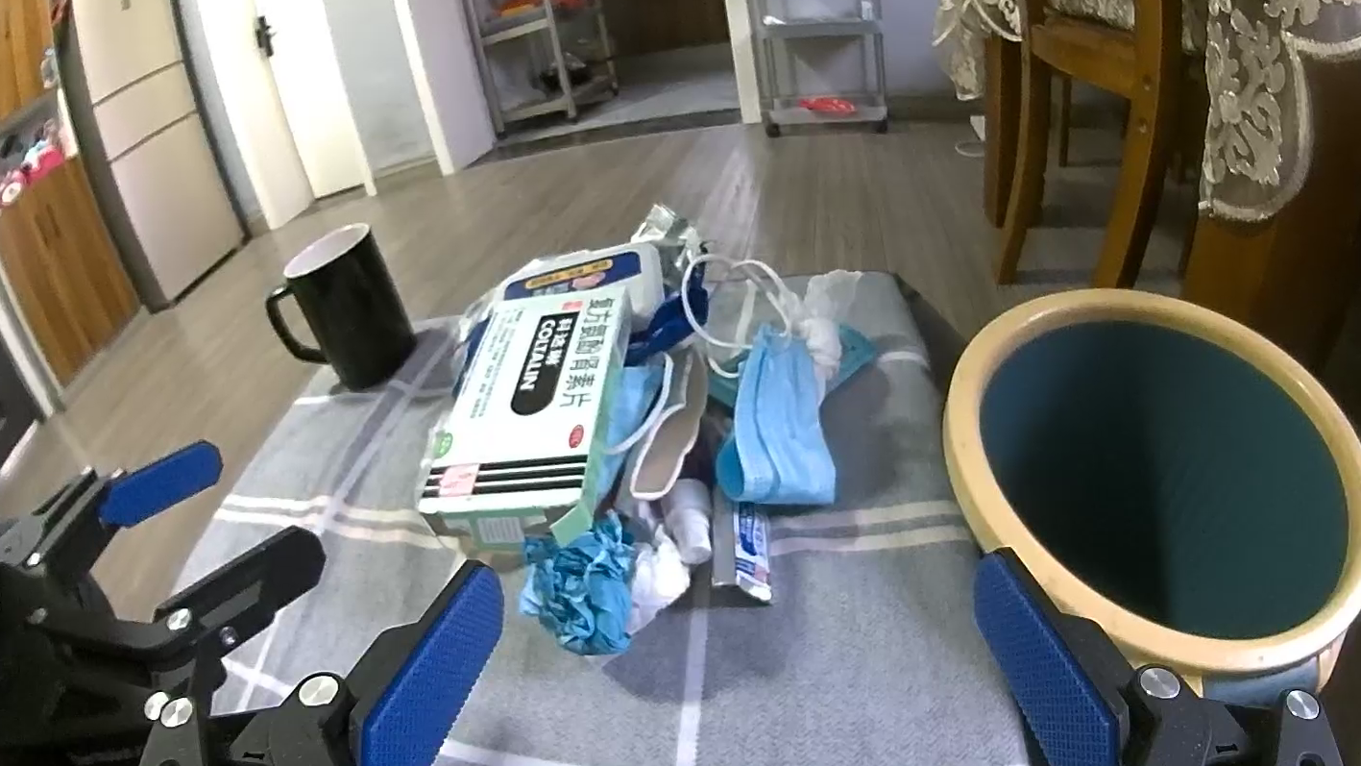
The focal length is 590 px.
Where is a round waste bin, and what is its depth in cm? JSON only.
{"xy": [1169, 472], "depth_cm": 34.8}
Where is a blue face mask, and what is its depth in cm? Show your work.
Location: (774, 458)
Opposite edges: (775, 329), (775, 504)
Size in the image = 504 − 329 = 175 px
Actual size ≈ 7.9 cm
Depth = focal length × actual size / size in the image = 590 × 7.9 / 175 = 26.6 cm
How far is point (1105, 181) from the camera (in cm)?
112.9
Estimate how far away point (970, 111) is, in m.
1.520
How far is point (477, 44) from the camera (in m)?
1.891
